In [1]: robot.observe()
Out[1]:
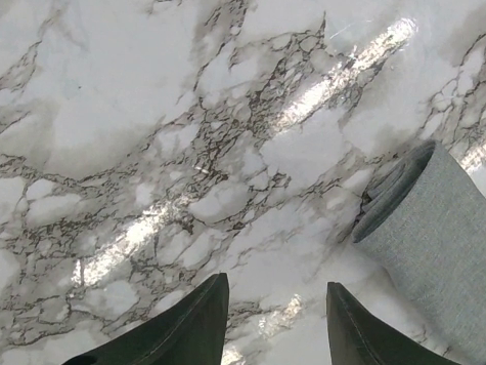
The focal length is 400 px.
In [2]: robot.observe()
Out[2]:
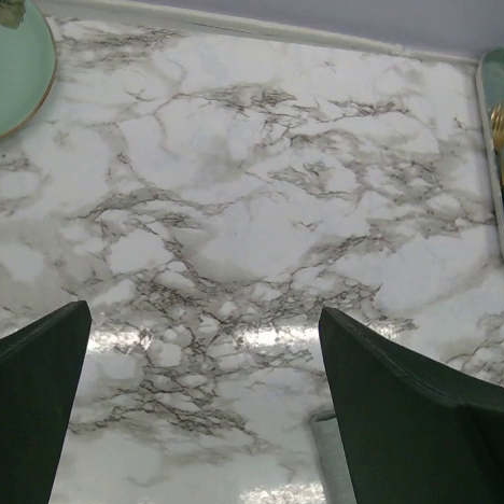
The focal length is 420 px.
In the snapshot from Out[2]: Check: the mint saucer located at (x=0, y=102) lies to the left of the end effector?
yep
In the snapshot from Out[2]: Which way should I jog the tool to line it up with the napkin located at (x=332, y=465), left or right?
right
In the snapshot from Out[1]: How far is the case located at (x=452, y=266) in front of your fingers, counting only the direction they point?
about 8.4 cm
